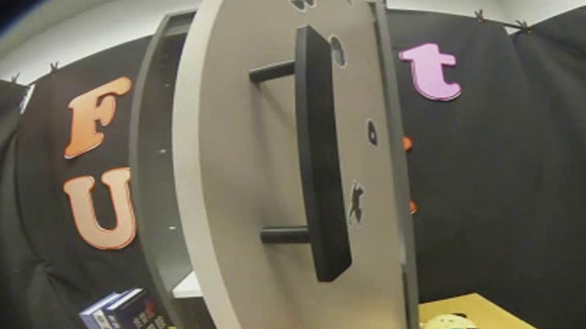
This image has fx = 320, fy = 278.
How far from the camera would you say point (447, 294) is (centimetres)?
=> 94.1 centimetres.
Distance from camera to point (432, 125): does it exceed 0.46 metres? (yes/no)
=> Yes.
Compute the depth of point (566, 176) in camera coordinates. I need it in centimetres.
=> 85.1 centimetres.
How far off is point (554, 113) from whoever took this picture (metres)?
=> 0.909 metres.
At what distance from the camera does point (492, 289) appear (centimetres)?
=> 91.6 centimetres.
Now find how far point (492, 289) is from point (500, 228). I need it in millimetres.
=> 269 millimetres.
